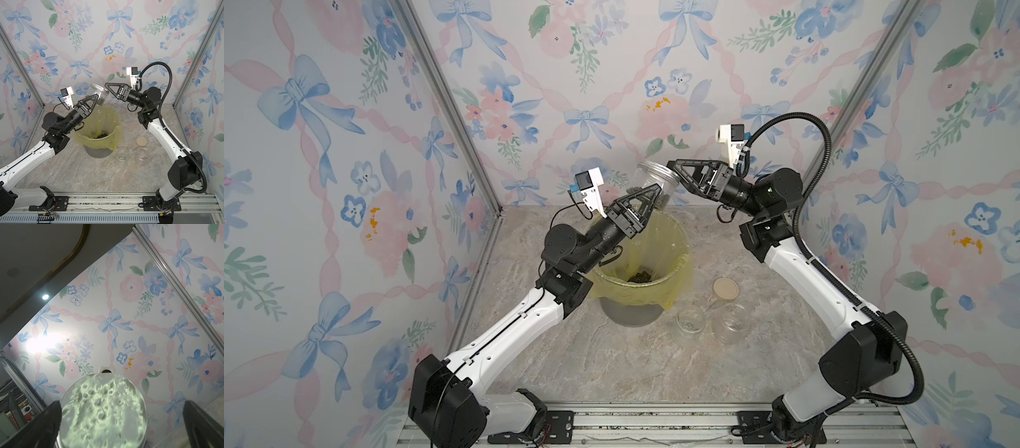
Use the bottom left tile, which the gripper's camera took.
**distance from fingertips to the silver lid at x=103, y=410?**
Approximately 0.024 meters.

